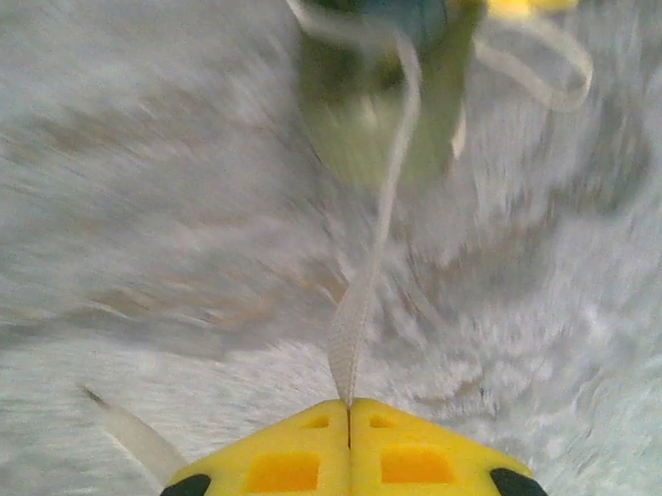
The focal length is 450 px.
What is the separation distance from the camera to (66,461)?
0.604ft

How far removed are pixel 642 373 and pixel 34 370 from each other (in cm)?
30.5

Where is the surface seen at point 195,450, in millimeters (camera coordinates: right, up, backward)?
(-59, -89, -193)

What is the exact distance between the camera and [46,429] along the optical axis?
0.613 feet

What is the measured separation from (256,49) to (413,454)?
26.1 centimetres

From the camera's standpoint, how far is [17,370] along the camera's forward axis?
19.3cm

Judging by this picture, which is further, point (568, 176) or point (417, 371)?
point (568, 176)

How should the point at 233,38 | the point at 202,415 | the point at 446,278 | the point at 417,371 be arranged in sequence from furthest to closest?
the point at 233,38
the point at 446,278
the point at 417,371
the point at 202,415

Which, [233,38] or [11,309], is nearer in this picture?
[11,309]

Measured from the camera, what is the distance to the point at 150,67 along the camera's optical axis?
0.256 metres

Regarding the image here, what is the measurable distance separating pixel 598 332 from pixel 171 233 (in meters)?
0.237

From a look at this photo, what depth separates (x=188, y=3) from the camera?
27.6 centimetres

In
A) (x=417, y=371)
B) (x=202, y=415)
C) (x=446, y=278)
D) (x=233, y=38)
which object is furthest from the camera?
(x=233, y=38)

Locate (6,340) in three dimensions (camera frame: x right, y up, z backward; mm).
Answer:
(-143, -41, -196)

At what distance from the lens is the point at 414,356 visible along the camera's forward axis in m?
0.224

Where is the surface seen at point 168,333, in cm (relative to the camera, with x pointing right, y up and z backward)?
(-7.6, -4.0, -20.8)

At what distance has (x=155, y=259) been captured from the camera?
0.219 metres

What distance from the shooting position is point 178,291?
0.708ft

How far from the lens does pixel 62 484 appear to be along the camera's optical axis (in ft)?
0.594

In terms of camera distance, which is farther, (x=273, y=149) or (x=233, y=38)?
(x=233, y=38)

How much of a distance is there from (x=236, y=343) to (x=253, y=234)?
0.056 metres

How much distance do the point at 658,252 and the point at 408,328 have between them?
173 millimetres

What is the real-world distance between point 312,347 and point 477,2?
16.9 cm
